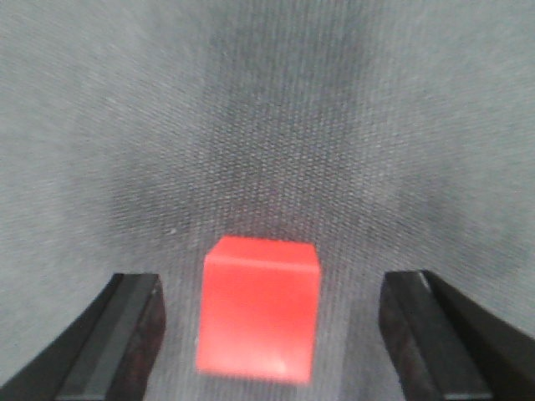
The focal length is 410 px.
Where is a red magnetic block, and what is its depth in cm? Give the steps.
Position in the image: (261, 283)
Edges: (201, 303), (316, 314)
Span in pixels = √((316 − 201)² + (314 − 303)²) = 116 px
Physical span ≈ 3.2 cm
Depth = focal length × physical span ÷ span in pixels = 410 × 3.2 ÷ 116 = 11.3 cm
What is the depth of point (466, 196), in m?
0.147
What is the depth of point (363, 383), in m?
0.153
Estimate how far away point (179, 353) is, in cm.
15.4
